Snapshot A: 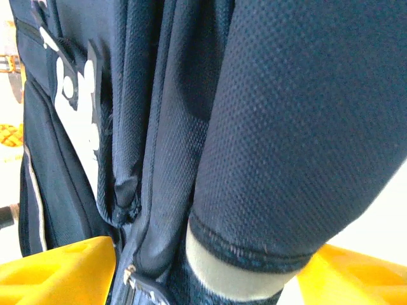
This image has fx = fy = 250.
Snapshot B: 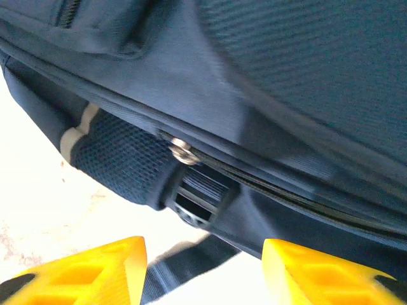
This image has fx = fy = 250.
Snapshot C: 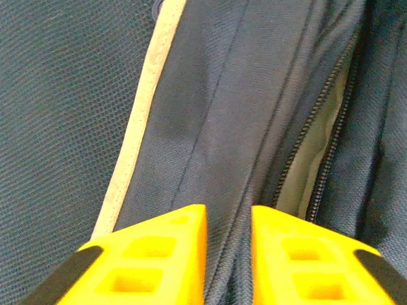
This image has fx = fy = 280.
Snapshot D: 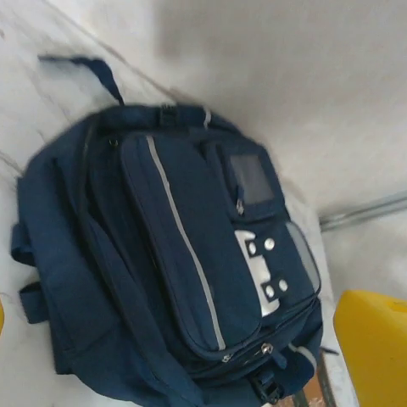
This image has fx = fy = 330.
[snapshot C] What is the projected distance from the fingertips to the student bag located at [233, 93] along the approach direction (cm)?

Approximately 2.7 cm.

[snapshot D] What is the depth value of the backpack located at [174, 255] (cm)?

Approximately 30.8 cm.

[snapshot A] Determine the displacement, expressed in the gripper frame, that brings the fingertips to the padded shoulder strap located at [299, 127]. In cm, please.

Right by 1.9 cm, up by 5.6 cm and back by 2.2 cm.

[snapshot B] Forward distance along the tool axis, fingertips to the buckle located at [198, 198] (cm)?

Approximately 5.1 cm.

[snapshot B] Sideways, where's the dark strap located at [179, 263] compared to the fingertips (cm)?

Left by 2.0 cm.

